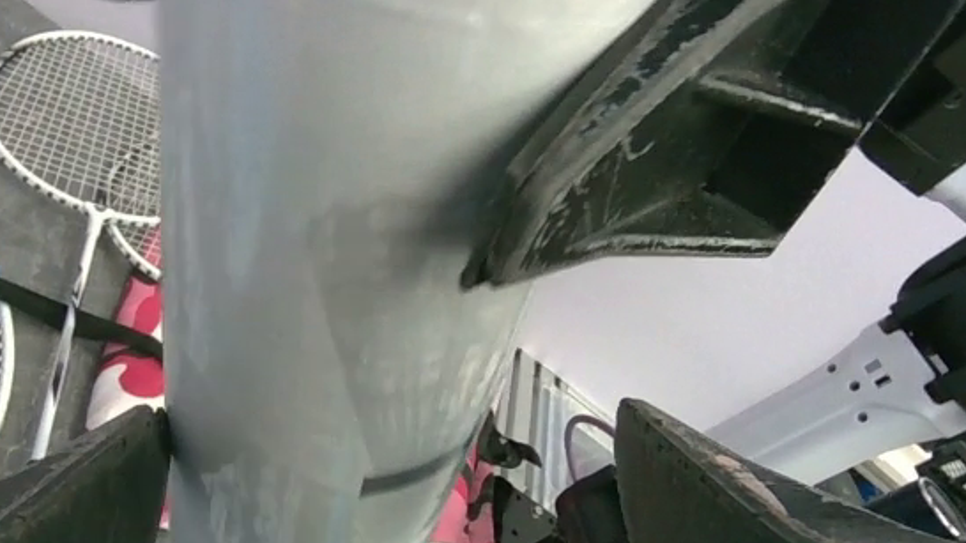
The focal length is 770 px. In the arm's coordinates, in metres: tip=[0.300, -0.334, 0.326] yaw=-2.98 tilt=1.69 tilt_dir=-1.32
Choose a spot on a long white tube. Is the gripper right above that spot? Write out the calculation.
Long white tube: pixel (384, 25)
Where the gripper would land: (389, 419)
Offset right in the picture ≈ -0.049 m
Offset up in the picture ≈ -0.025 m (measured parallel to the ground, though from here the point appears above the landing spot)
Picture right, in the arm's axes = (cos(yaw), sin(yaw)) = (cos(-2.98), sin(-2.98)) = (-0.987, -0.161)
Picture up, in the arm's axes = (-sin(yaw), cos(yaw)) = (0.161, -0.987)
Move = offset right * picture right + offset up * picture up = -0.049 * (-0.987, -0.161) + (-0.025) * (0.161, -0.987) = (0.044, 0.033) m
Goal = tip + move = (0.300, -0.334) + (0.044, 0.033) = (0.344, -0.301) m
Distance to move = sqrt(0.044^2 + 0.033^2) = 0.055 m
Lined up (within 0.02 m)? 0.055 >= 0.02, so no
